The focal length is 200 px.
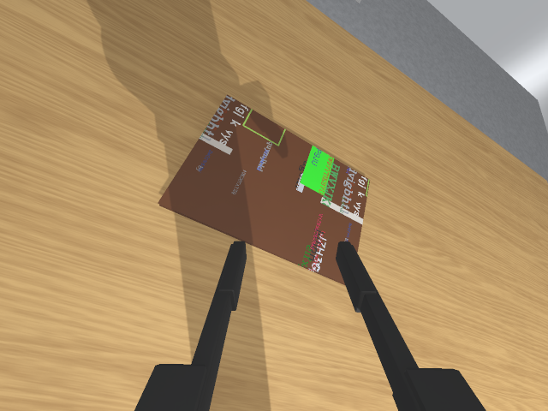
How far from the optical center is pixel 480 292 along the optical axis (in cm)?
32.8

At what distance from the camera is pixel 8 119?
168 millimetres

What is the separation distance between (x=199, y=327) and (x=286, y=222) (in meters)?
0.129

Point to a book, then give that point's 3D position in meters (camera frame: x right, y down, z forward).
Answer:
(270, 190), at (-0.004, -0.017, 0.228)

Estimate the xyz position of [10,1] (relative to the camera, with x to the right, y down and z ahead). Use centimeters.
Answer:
(-25.2, -19.6, 19.2)

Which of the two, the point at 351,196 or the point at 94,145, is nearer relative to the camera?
the point at 94,145

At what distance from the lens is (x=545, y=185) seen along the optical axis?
546 millimetres

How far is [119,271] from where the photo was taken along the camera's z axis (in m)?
0.167

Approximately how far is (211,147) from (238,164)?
0.111 ft

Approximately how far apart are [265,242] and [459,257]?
0.342 metres

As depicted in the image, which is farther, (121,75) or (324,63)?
(324,63)

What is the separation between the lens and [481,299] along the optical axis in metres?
0.324

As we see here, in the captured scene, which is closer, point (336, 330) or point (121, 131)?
point (121, 131)

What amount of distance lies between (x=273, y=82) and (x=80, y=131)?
231 mm

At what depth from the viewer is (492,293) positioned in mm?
339

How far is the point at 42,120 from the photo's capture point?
176mm

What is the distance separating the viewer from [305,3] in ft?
1.205

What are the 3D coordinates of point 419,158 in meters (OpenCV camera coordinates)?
(0.267, -0.085, 0.367)
